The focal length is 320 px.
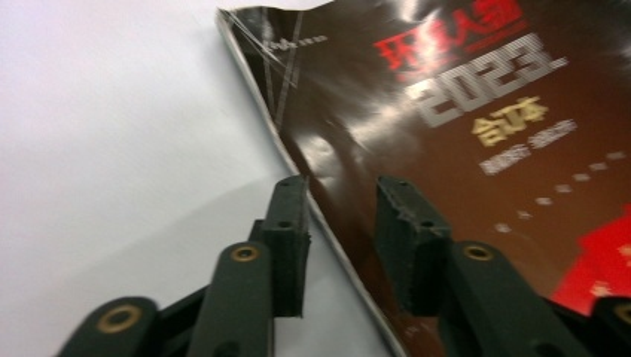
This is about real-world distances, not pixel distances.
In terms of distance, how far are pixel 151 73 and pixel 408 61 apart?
0.414 feet

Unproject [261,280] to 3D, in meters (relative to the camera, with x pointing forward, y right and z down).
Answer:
(0.063, -0.010, 0.020)

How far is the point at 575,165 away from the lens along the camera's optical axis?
0.16 meters

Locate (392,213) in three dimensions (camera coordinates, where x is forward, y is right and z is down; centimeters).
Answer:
(8.5, 2.0, 0.9)

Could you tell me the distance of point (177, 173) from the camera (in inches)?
5.35

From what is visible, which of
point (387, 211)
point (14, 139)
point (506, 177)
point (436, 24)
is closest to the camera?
point (387, 211)

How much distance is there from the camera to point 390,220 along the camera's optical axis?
0.09 metres

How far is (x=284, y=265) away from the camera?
7.5cm

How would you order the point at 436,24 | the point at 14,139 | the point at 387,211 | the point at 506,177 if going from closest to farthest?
1. the point at 387,211
2. the point at 14,139
3. the point at 506,177
4. the point at 436,24

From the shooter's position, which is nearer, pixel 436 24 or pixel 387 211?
pixel 387 211

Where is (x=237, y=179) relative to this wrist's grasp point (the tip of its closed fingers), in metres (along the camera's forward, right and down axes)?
(0.027, -0.043, -0.007)

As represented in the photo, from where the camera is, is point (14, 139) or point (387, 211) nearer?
point (387, 211)

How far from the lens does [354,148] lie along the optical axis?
145mm

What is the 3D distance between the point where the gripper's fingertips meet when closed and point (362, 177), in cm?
2.7

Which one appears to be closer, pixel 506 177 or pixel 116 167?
pixel 116 167

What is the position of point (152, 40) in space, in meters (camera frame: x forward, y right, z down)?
(0.155, -0.078, -0.067)

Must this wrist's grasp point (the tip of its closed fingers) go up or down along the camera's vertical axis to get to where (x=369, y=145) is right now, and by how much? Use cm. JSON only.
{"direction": "up", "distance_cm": 2.3}

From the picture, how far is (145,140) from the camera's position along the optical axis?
137mm

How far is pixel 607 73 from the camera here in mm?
175

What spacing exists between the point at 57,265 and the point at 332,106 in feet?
0.41

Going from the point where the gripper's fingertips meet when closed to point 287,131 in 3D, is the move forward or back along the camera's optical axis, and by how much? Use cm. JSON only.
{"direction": "forward", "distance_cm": 3.4}

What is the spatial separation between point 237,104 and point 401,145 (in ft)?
0.26

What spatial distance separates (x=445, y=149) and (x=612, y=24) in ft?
0.42

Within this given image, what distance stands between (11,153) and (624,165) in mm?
270

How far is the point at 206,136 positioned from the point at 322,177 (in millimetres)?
55

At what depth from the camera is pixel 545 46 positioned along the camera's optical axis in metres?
0.18

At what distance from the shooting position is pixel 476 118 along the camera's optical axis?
16.1 cm
